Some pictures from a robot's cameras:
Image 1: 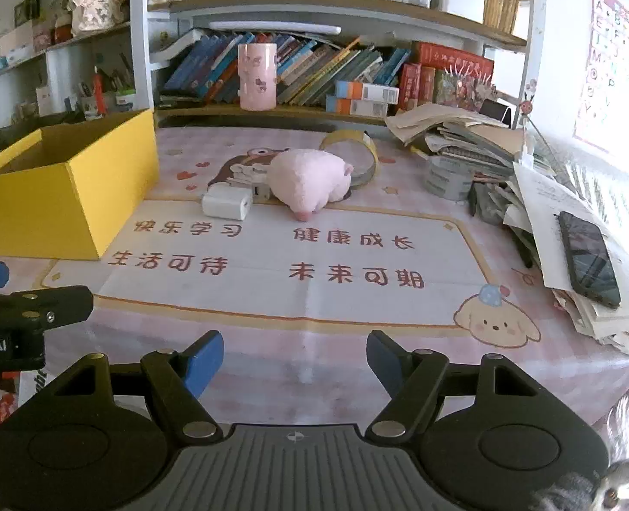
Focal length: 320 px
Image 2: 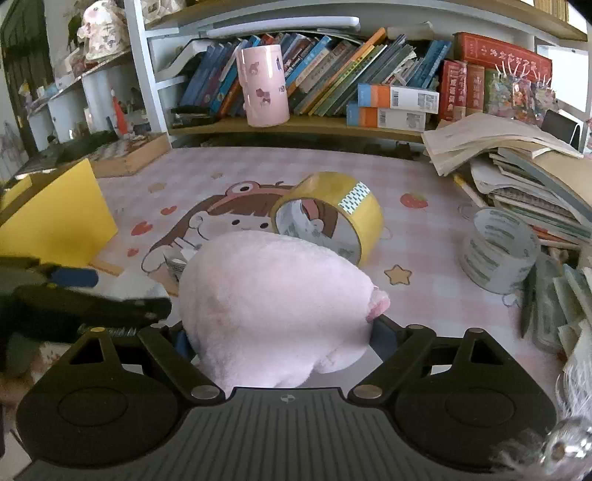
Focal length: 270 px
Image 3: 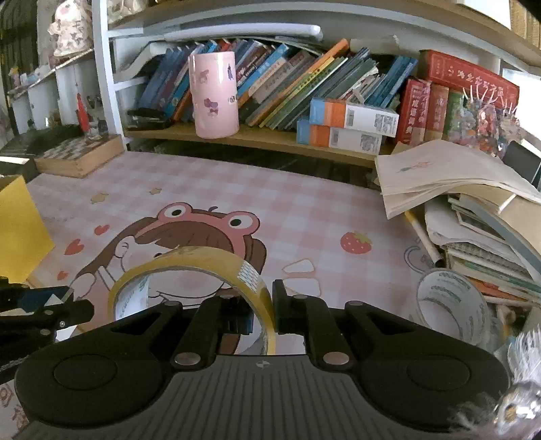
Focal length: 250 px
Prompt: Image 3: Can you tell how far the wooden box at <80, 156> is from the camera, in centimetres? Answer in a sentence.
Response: The distance between the lens and the wooden box at <80, 156> is 42.3 cm.

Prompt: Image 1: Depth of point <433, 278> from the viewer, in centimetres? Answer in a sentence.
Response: The camera sees point <433, 278> at a depth of 31.9 cm.

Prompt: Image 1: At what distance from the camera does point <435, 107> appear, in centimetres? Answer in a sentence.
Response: Looking through the camera, point <435, 107> is about 60.8 cm away.

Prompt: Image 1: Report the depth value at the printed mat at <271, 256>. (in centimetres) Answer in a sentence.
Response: The depth of the printed mat at <271, 256> is 32.4 cm.

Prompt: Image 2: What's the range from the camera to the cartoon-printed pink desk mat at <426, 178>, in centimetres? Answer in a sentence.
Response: Relative to the camera, the cartoon-printed pink desk mat at <426, 178> sits at a depth of 36.8 cm.

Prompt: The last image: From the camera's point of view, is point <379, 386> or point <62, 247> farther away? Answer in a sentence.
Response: Given point <62, 247> and point <379, 386>, the farther one from the lens is point <62, 247>.

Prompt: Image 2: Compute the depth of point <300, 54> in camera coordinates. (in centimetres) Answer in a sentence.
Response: The photo places point <300, 54> at a depth of 44.6 cm.

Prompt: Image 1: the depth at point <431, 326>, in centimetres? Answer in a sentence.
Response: The depth at point <431, 326> is 26.7 cm.

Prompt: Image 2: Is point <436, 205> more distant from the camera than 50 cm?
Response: no

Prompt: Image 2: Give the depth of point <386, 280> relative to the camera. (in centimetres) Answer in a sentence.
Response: Seen from the camera, point <386, 280> lies at a depth of 23.0 cm.

